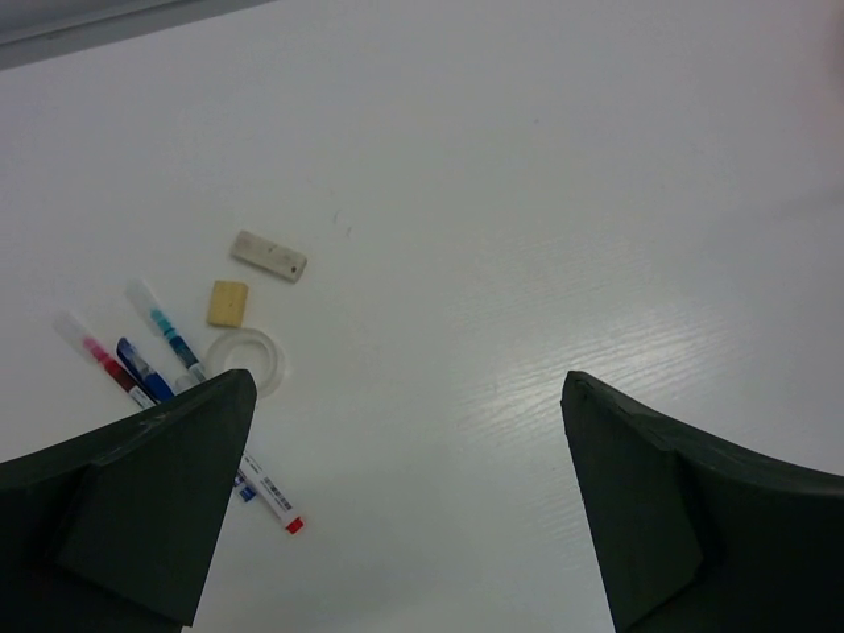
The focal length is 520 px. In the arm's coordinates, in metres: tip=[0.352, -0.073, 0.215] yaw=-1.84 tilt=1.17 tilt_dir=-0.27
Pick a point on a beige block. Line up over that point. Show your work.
Beige block: at (227, 309)
Where the gripper would land: (418, 434)
Offset right in the picture ≈ -0.136 m
Offset up in the picture ≈ 0.088 m
Picture right, in the arm's axes = (cos(yaw), sin(yaw)) = (cos(-1.84), sin(-1.84)) = (-0.266, -0.964)
Picture up, in the arm's axes = (-sin(yaw), cos(yaw)) = (0.964, -0.266)
Move = offset right * picture right + offset up * picture up = -0.136 * (-0.266, -0.964) + 0.088 * (0.964, -0.266) = (0.121, 0.108) m
Target = tip + move = (0.352, -0.073) + (0.121, 0.108) = (0.473, 0.035) m
Distance to move = sqrt(0.121^2 + 0.108^2) = 0.162 m
Lined up already (within 0.02 m)? 0.162 >= 0.02, so no
